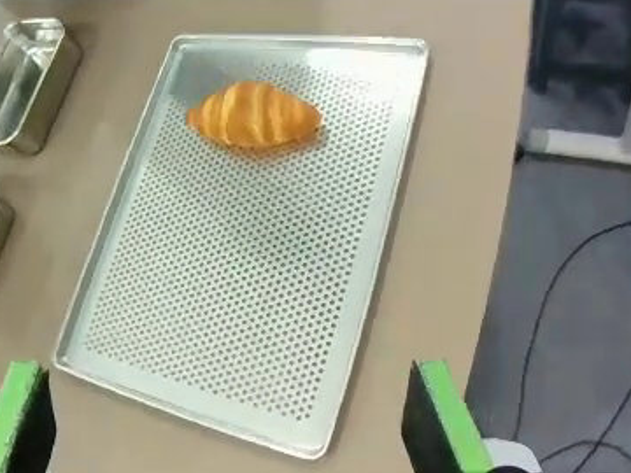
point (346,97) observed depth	632 mm
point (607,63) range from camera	1392 mm
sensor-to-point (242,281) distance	599 mm
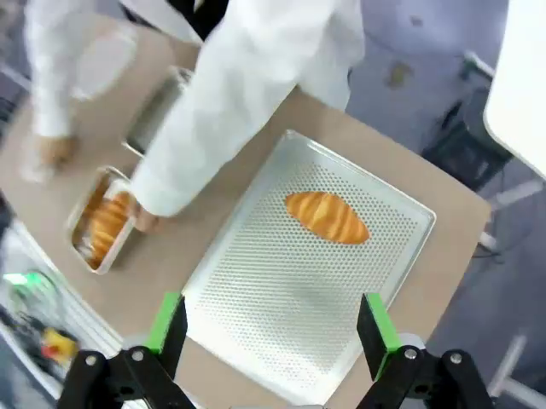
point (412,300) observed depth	469 mm
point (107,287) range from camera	551 mm
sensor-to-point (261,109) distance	360 mm
